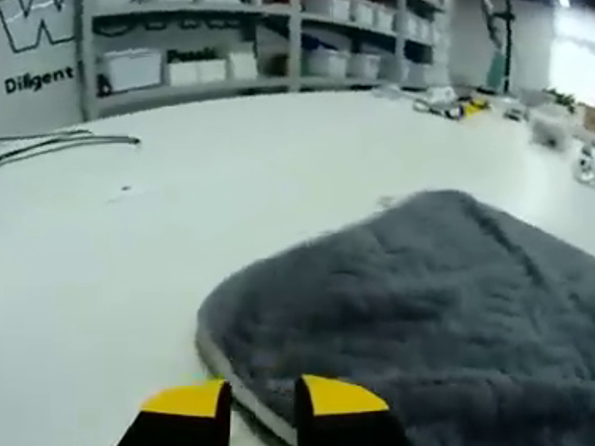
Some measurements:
Between pixel 267,445 and pixel 389,64, how much farther out is the latter? No need to be exact.

130 inches

I need the actual distance from pixel 389,64 to pixel 433,313, not the on-screen one. No need to be exact.

152 inches

Determine the distance from pixel 37,305 to pixel 267,445. No need to be exact.

7 inches

Work out how far pixel 356,40 is from pixel 122,238. No need to be exact.

159 inches

Which one is more in the foreground, pixel 122,238 or pixel 433,313?

pixel 433,313

depth from camera for pixel 37,305
No need to be exact.

7 inches

Would you say pixel 356,40 or pixel 310,194 is farther from the camera?

pixel 356,40

